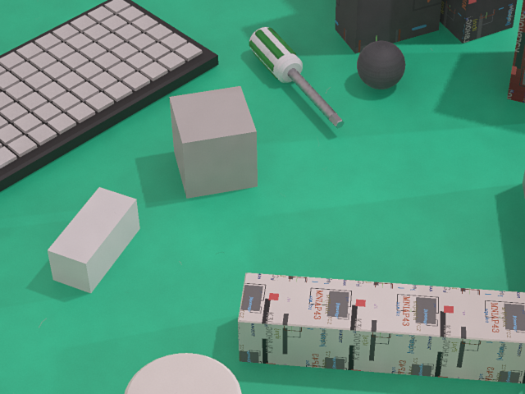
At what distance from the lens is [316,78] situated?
100.4 cm

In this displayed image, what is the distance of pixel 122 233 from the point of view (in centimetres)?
85.2

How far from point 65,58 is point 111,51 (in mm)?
40

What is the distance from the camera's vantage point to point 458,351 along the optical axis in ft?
2.48

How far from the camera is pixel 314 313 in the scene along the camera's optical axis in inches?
29.97

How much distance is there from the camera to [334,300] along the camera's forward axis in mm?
769

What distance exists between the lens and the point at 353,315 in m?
0.76

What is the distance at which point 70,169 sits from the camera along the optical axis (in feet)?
3.04

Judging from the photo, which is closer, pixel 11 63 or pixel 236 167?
pixel 236 167

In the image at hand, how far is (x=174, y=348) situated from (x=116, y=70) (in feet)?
0.95

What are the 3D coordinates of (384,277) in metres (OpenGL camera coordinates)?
(0.086, -0.056, -0.840)

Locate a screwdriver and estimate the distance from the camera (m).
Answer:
[287, 67], 0.983 m

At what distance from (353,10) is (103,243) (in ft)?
1.04

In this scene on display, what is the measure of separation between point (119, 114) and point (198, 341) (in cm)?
23.8

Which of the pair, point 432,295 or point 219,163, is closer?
point 432,295

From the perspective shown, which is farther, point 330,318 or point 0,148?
point 0,148

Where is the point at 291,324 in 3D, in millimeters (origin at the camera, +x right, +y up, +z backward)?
(18, -81, -755)

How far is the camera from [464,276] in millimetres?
839

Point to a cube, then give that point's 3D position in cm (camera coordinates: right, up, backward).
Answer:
(214, 141), at (-3.5, 4.0, -86.8)
